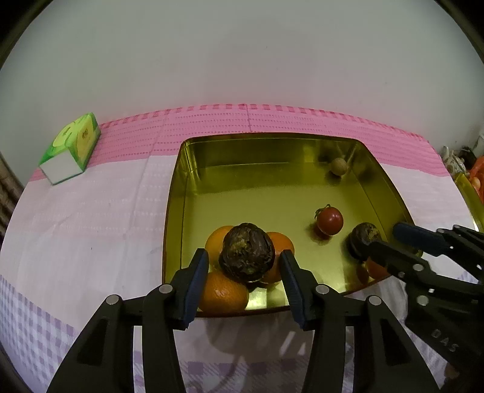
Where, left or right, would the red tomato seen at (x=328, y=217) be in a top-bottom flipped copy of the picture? Right.
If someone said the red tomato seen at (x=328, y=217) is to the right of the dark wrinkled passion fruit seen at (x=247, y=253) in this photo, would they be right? Yes.
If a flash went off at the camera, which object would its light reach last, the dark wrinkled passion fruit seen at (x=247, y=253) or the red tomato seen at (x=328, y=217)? The red tomato.
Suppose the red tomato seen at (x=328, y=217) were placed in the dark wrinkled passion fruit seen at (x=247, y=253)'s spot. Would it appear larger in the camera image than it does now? Yes.
